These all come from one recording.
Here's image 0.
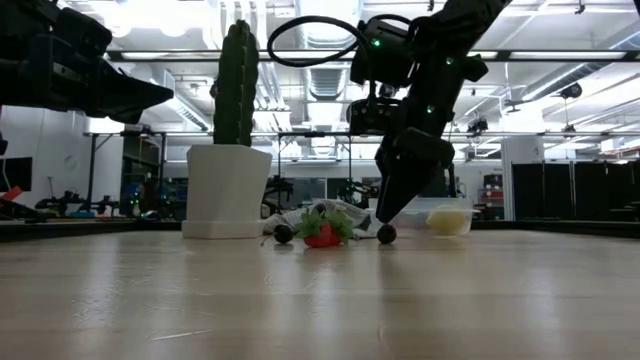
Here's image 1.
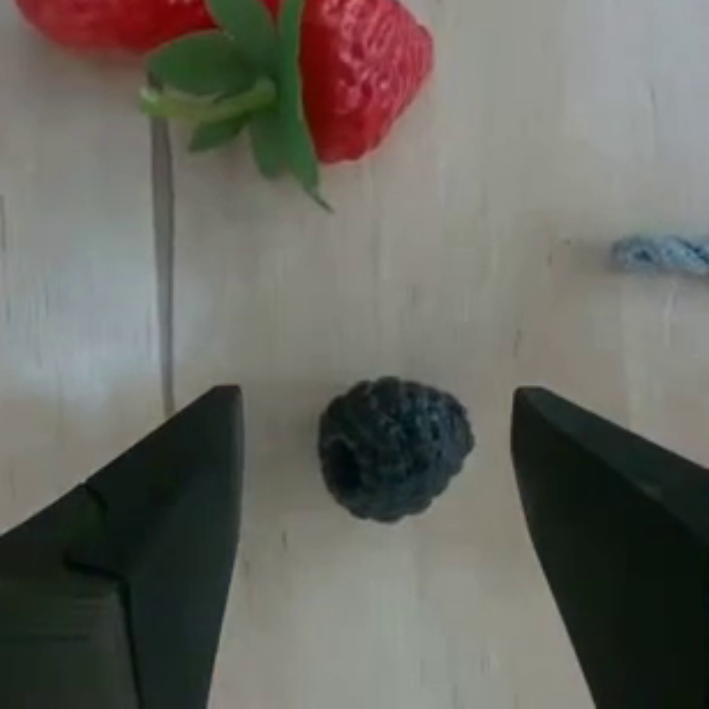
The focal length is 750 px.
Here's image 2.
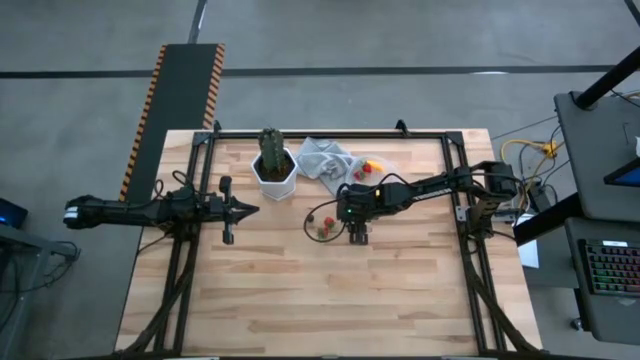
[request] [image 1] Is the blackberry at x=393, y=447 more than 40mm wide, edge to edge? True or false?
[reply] false
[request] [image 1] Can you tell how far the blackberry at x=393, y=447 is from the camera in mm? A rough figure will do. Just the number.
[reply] 119
